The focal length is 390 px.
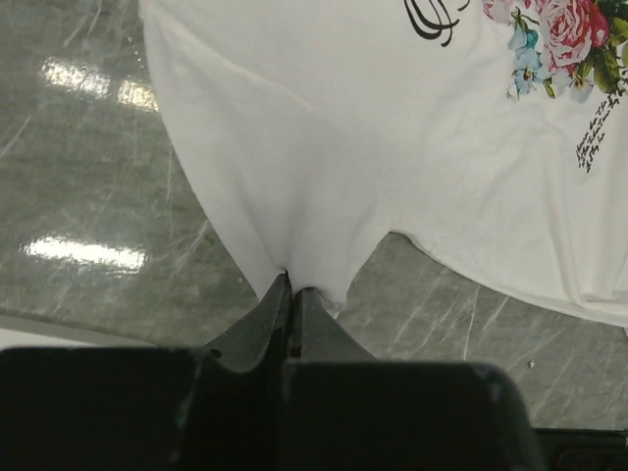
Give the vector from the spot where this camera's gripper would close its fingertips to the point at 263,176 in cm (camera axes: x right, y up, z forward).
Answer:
(-3.1, 6.4, 14.0)

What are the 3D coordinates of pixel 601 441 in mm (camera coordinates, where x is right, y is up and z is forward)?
(349, -245, 458)

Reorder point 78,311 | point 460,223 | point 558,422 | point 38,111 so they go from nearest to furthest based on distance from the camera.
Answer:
point 38,111, point 78,311, point 460,223, point 558,422

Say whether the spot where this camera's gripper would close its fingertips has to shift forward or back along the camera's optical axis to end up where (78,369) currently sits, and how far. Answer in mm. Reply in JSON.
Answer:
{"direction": "back", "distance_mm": 116}

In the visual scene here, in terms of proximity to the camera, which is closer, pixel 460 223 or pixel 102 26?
pixel 102 26

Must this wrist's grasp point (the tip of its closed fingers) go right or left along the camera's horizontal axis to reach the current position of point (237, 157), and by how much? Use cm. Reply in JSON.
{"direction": "left", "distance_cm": 4.9}

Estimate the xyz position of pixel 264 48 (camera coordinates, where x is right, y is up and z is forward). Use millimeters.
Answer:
(-34, 135, 272)

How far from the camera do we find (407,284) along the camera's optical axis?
34.4 centimetres

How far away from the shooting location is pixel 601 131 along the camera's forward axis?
1.236 feet

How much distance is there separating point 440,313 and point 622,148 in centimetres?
25.7

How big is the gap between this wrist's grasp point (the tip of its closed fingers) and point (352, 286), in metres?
0.185

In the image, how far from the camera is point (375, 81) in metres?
0.301

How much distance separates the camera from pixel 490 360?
0.388 m

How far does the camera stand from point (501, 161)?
13.78 inches

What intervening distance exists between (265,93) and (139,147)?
9.6cm

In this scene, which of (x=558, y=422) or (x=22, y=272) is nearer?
(x=22, y=272)

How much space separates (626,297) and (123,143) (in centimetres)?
51.6

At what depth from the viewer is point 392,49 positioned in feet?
0.985

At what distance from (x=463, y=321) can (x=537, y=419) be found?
0.557 feet

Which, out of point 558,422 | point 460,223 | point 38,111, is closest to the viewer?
point 38,111

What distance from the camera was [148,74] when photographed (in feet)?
0.843

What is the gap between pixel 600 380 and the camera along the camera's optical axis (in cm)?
44.2

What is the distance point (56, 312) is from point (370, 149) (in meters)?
0.261

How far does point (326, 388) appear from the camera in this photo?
0.032 m

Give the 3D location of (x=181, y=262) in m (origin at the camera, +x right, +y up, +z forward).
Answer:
(-0.097, -0.018, 0.284)

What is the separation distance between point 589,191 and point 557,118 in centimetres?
8.6
